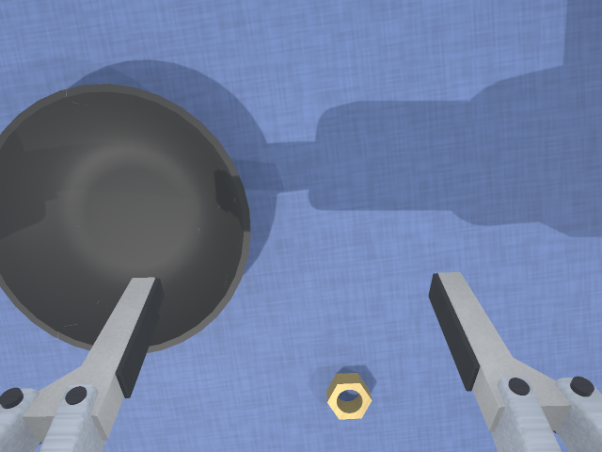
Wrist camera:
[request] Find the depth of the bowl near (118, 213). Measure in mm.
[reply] 197 mm
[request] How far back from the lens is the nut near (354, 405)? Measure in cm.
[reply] 21.2 cm
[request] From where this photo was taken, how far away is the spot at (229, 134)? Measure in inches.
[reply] 7.6 in
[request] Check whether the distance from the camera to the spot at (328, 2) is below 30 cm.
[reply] yes
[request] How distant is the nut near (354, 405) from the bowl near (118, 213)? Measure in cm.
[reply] 15.1 cm
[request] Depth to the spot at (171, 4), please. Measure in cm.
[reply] 18.4 cm
